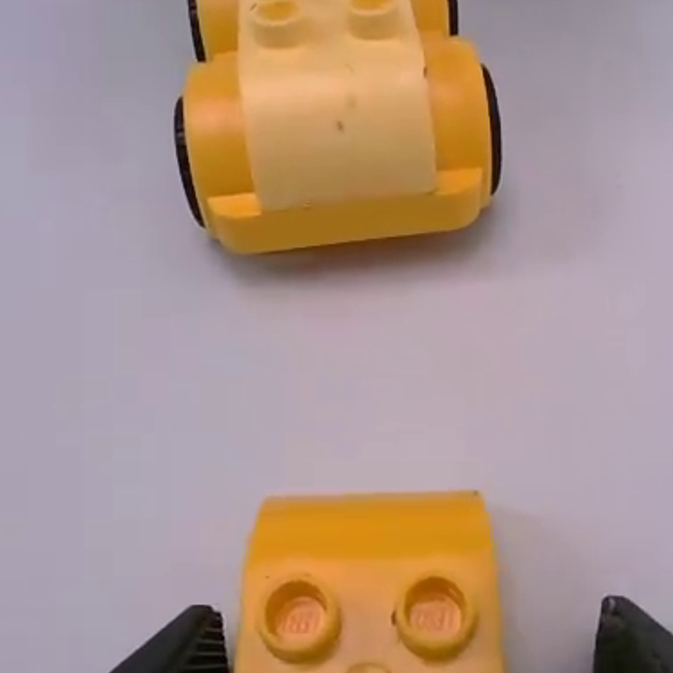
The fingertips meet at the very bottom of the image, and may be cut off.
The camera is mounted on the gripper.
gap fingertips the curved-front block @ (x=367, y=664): 0.7 in
